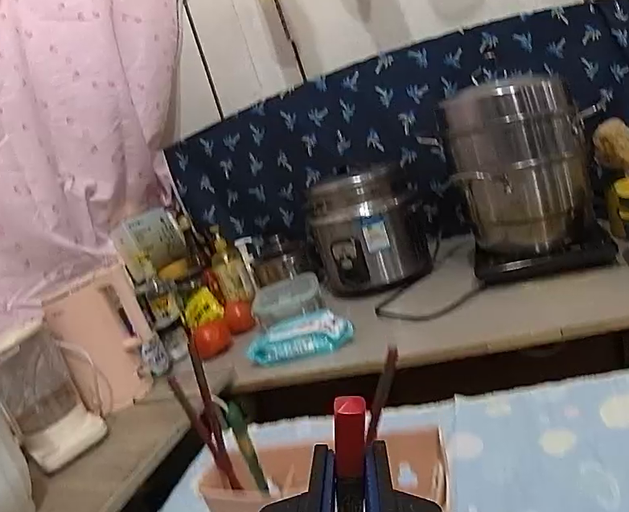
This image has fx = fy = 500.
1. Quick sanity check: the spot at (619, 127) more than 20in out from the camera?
yes
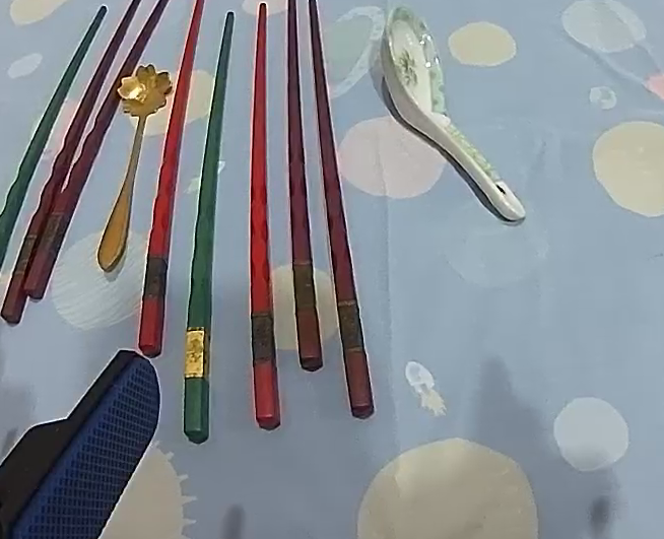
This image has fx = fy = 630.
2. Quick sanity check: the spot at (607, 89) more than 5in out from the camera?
yes
